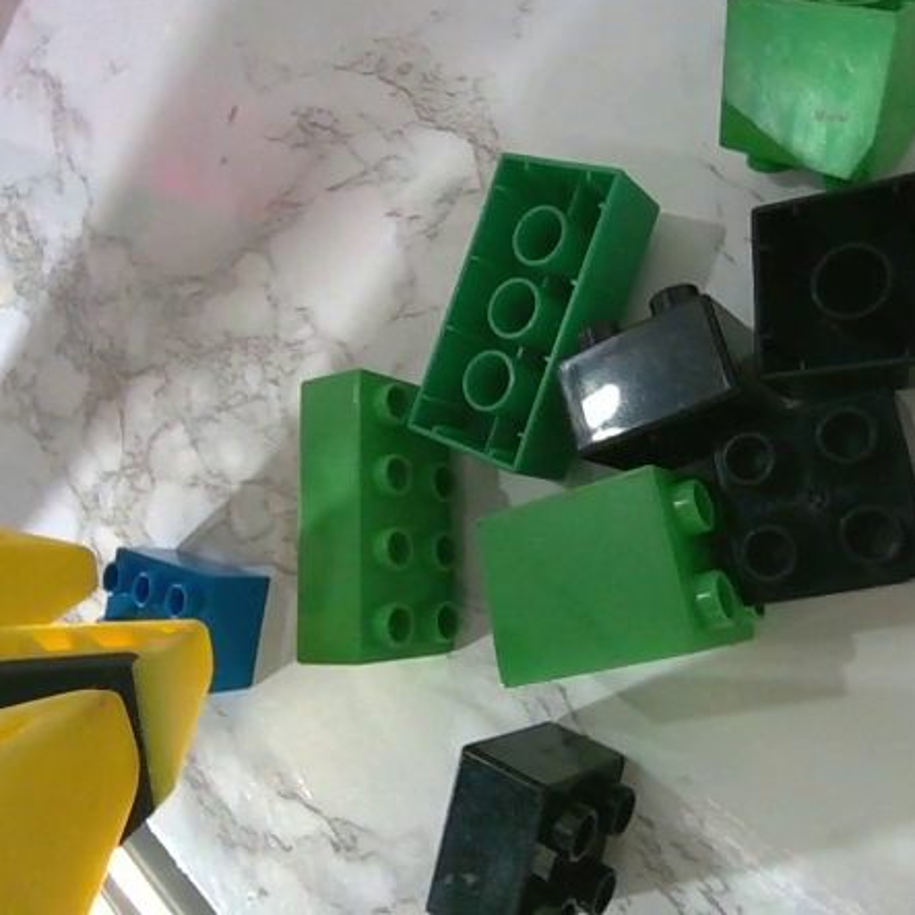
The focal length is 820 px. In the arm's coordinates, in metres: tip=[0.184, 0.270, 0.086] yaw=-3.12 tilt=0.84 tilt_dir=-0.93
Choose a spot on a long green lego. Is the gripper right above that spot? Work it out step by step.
Long green lego: at (600, 573)
Where the gripper would land: (748, 691)
Offset right in the image ≈ -0.014 m
Offset up in the image ≈ 0.021 m
Image right, in the arm's axes = (cos(yaw), sin(yaw)) = (cos(-3.12), sin(-3.12)) = (-1.000, -0.022)
Image up, in the arm's axes = (-sin(yaw), cos(yaw)) = (0.022, -1.000)
Move = offset right × image right + offset up × image up = -0.014 × (-1.000, -0.022) + 0.021 × (0.022, -1.000) = (0.014, -0.021) m
Goal = tip + move = (0.184, 0.270) + (0.014, -0.021) = (0.198, 0.249) m
Distance to move = √(0.014² + (-0.021)²) = 0.025 m
Lined up (within 0.02 m)? 0.025 ≥ 0.02, so no
